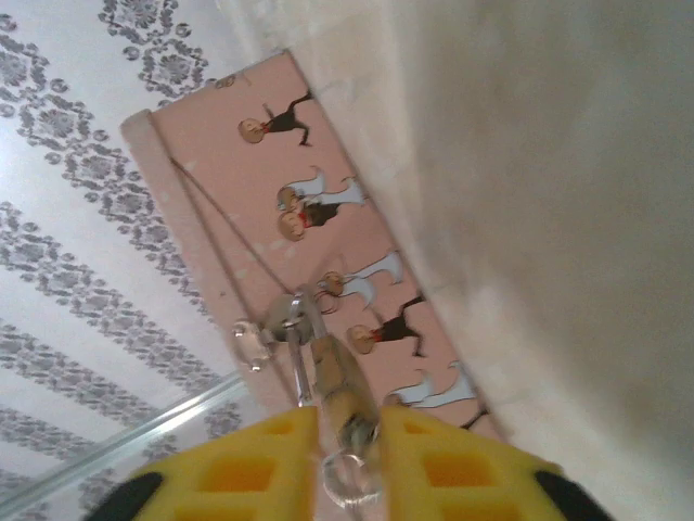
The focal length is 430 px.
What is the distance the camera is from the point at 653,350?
0.06 metres

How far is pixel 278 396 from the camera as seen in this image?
17.7 centimetres

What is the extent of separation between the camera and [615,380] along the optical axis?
7.6 cm

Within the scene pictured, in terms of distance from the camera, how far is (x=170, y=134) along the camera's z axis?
0.19 metres

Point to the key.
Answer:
(297, 363)

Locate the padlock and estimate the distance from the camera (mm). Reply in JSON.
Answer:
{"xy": [341, 380], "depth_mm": 114}

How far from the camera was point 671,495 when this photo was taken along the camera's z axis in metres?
0.08

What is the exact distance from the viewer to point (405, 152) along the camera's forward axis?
0.12 meters

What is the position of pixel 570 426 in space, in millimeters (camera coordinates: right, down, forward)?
(56, 40, 106)

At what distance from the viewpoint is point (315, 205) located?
0.19 metres

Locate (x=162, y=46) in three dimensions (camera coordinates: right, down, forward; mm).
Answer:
(-186, -220, 425)

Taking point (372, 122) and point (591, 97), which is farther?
point (372, 122)

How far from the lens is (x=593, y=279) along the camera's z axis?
67 mm

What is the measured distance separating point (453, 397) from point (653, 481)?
0.10 metres

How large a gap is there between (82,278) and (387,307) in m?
0.54

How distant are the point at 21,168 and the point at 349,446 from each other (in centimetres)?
51.7

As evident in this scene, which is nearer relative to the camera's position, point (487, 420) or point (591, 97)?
point (591, 97)

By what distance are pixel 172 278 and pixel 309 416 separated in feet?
2.01

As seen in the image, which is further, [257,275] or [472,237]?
[257,275]
